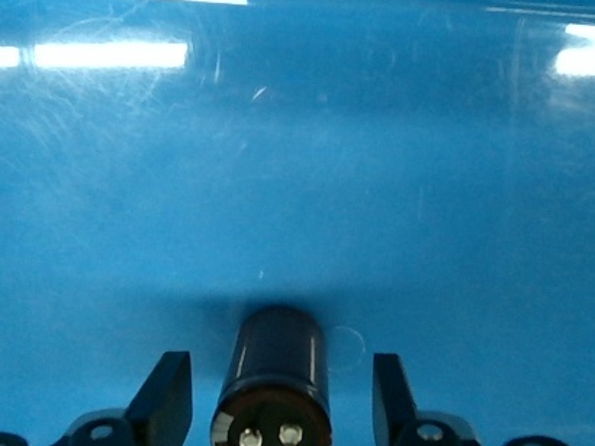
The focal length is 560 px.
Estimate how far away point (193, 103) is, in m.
0.17
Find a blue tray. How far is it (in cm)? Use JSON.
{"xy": [428, 198], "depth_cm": 17.2}
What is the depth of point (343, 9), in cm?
15.8
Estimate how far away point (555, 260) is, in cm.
17.7
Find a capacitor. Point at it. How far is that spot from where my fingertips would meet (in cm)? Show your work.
Where the fingertips would meet: pixel (279, 402), depth ~ 16.4 cm
Capacitor: pixel (276, 395), depth ~ 13.4 cm
Forward = object depth - fingertip depth = 13.4 - 16.4 = -3.0 cm
Right of the fingertips ~ 0.1 cm
Down from the fingertips ~ -1.3 cm
Total distance = sqrt(forward**2 + right**2 + down**2) = sqrt((-3.0)**2 + 0.1**2 + (-1.3)**2) = 3.3 cm
